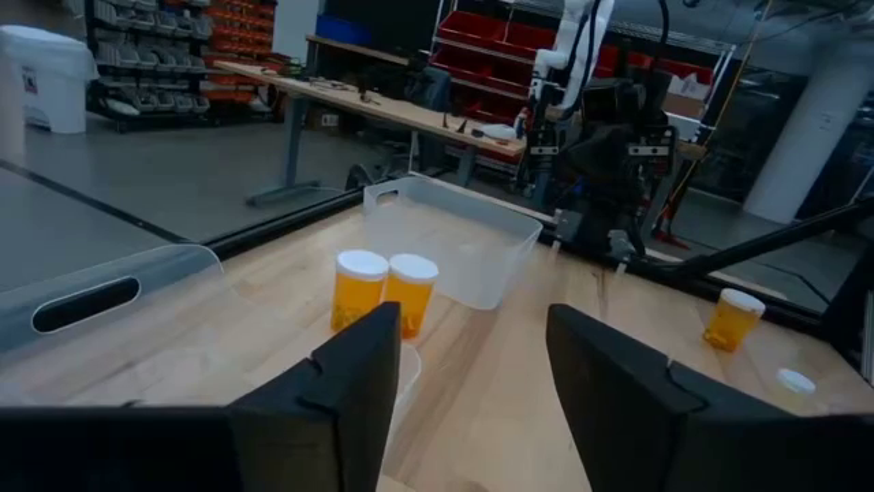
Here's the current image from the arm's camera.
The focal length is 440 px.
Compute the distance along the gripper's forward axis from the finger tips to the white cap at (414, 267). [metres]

~0.270m

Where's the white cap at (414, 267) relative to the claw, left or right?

Left

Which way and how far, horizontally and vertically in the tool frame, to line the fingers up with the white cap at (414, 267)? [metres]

0.034m to the left, 0.094m down

